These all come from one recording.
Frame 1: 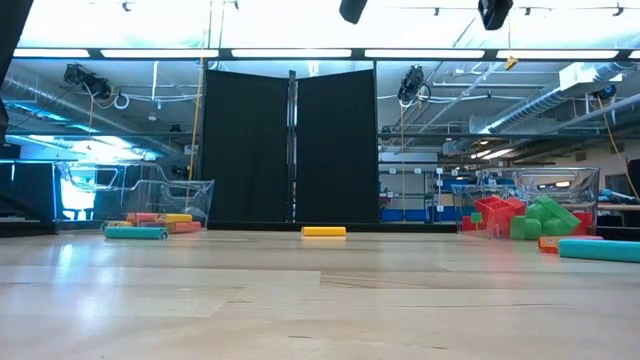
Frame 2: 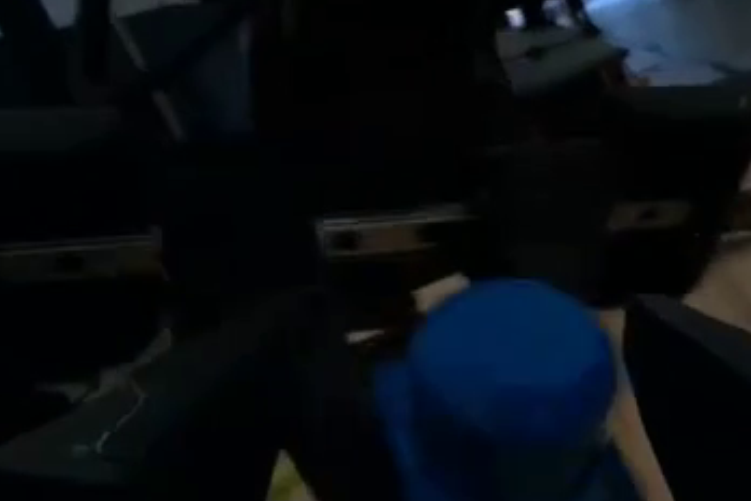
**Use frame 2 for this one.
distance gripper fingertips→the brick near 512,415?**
24 mm.

